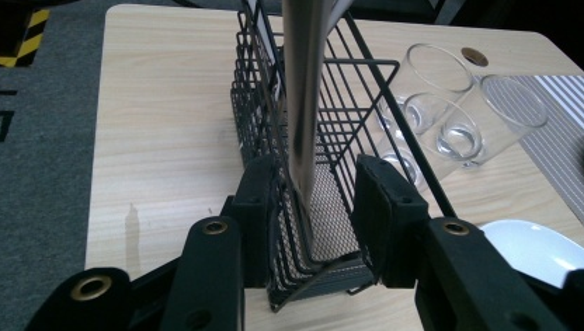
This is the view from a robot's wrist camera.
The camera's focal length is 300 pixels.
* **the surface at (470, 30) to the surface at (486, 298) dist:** 0.660 m.
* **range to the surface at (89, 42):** 1.170 m.
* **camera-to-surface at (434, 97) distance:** 0.279 m.
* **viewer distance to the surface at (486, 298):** 0.050 m.
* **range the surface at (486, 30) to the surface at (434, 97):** 0.436 m.
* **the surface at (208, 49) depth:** 0.368 m.
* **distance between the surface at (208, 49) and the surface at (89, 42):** 1.111 m.
